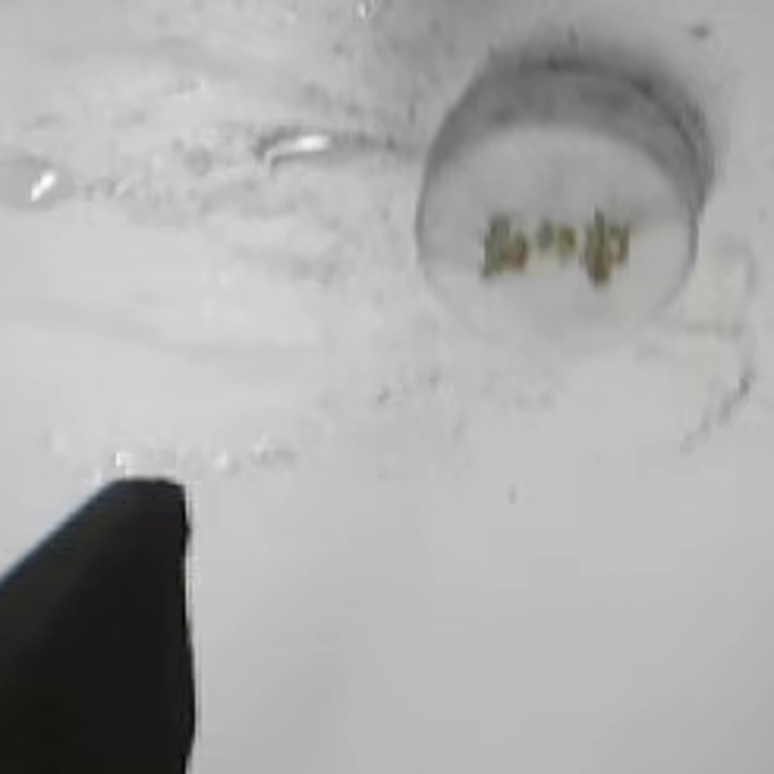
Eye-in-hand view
Hey, how wide's the cap, in cm? Number only.

2.9

Looking at this photo, what's the depth of the cap, in cm? Number only.

15.6

